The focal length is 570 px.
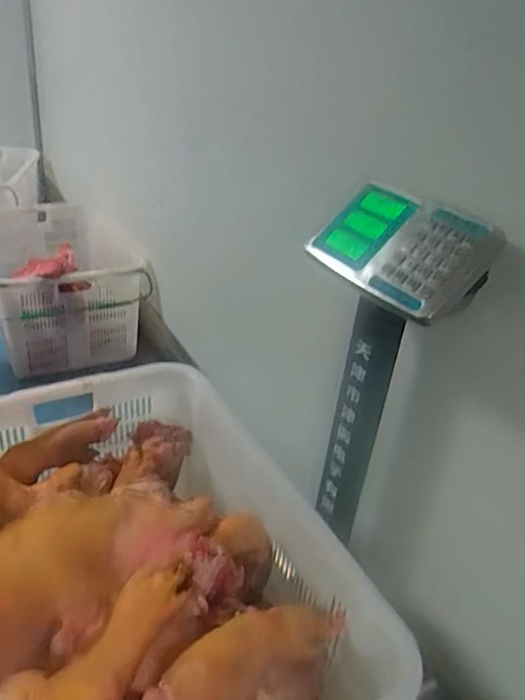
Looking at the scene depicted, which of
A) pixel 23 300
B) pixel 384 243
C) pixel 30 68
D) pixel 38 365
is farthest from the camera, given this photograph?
pixel 30 68

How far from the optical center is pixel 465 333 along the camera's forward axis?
2.342 ft

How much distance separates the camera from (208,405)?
100.3 centimetres

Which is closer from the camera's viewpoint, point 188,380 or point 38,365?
point 188,380

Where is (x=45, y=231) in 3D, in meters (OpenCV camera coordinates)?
(-0.851, -0.464, 2.260)

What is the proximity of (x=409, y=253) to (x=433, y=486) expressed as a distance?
351 mm

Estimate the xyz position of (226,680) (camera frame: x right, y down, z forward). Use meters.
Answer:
(-0.035, 0.317, 0.551)

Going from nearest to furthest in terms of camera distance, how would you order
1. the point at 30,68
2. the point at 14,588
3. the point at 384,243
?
the point at 14,588 < the point at 384,243 < the point at 30,68

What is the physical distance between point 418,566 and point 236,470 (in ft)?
1.02

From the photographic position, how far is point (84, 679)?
1.814 feet

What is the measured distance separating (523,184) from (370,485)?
494mm

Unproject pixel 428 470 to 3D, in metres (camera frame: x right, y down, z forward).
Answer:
(0.240, 0.175, 0.830)

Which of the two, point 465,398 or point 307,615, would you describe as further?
point 465,398

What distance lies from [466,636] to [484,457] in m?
0.26

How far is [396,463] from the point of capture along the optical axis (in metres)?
0.85

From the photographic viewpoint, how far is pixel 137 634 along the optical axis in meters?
0.58

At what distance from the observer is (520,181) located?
826 millimetres

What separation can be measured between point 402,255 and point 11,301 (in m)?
1.32

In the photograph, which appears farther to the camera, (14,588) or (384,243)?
(384,243)

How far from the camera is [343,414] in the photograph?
86.7 centimetres

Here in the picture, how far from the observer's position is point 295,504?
81.2 cm

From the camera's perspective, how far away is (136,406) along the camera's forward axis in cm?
105.8

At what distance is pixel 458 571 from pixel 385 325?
37.3 cm
